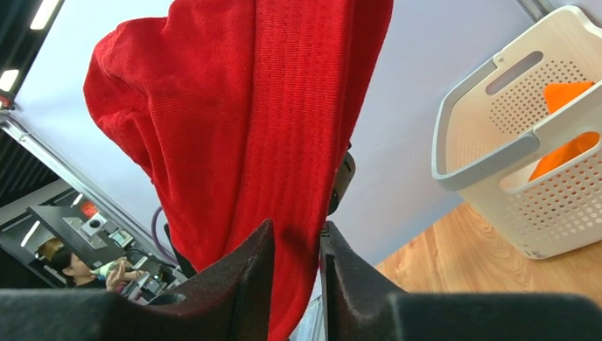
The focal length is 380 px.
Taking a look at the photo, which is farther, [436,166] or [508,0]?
[508,0]

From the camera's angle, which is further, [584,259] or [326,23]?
[584,259]

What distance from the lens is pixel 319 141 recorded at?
0.466ft

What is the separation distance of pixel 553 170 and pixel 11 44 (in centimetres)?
328.4

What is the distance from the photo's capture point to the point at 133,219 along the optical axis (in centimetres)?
104.5

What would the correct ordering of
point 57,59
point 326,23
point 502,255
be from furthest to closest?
point 57,59 → point 502,255 → point 326,23

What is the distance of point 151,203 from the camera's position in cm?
101.3

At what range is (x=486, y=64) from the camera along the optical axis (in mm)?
717

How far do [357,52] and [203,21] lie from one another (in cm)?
6.8

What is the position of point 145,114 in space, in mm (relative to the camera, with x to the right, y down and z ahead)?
(-75, -27, 185)

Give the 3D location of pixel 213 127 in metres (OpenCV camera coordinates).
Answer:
(-0.038, -0.019, 0.165)

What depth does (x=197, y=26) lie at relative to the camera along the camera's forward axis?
6.43 inches

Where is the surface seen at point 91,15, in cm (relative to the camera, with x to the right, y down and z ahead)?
(-46.5, -34.5, 85.4)

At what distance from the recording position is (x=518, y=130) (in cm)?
73.8

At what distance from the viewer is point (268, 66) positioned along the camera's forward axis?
0.149 meters

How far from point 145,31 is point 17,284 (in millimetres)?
5216

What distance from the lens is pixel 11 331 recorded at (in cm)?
3.2

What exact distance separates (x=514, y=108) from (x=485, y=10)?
7.80 inches

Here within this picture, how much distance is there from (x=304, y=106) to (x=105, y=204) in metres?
1.041

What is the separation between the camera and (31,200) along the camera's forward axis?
14.470 ft

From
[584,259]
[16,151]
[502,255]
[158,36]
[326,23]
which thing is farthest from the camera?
[16,151]

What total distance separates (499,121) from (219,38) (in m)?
0.733

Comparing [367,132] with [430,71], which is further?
[367,132]
